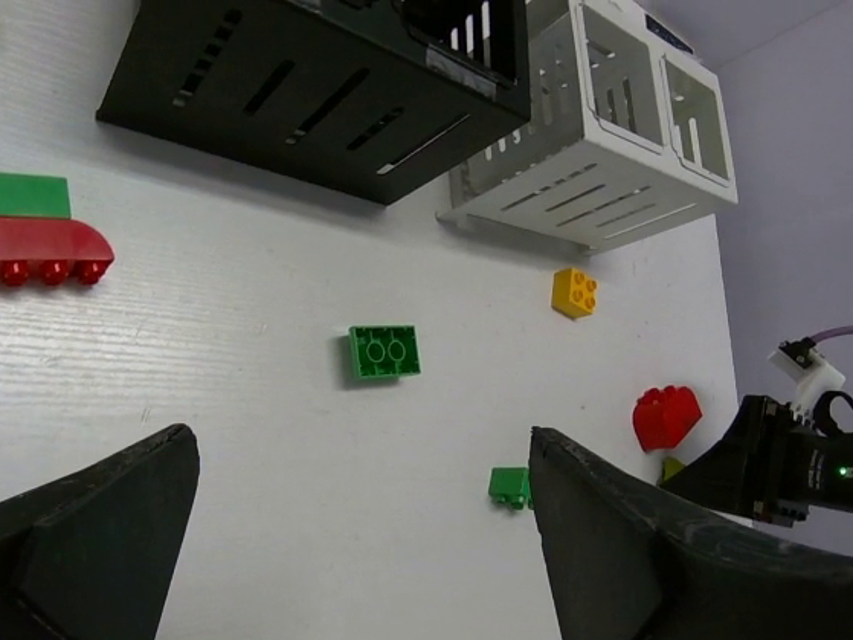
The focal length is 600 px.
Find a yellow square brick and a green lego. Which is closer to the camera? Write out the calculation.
Yellow square brick: at (574, 289), depth ≈ 49.6 cm
Green lego: at (385, 350), depth ≈ 37.5 cm
Depths: 37.5 < 49.6
Closer to the camera: green lego
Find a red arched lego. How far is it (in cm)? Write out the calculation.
Pixel: (2, 248)
Edges: (31, 219), (31, 275)
Apparent size = 275 - 219 = 56 px
True size ≈ 2.5 cm
Distance = focal length * true size / apparent size = 600 * 2.5 / 56 = 26.8 cm
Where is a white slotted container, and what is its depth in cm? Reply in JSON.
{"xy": [623, 159], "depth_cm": 36.6}
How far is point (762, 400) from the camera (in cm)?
48.2
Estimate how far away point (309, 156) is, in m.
0.35
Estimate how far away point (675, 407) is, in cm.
53.7
